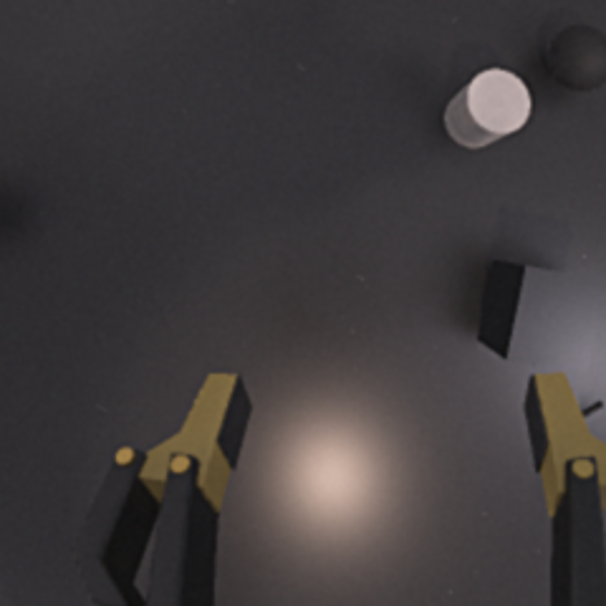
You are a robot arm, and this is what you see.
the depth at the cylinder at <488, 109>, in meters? About 0.197 meters
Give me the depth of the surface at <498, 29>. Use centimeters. About 22.9 centimeters
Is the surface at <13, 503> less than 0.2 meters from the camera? No
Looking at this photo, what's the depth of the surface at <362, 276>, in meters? About 0.253 meters
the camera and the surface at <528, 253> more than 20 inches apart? No
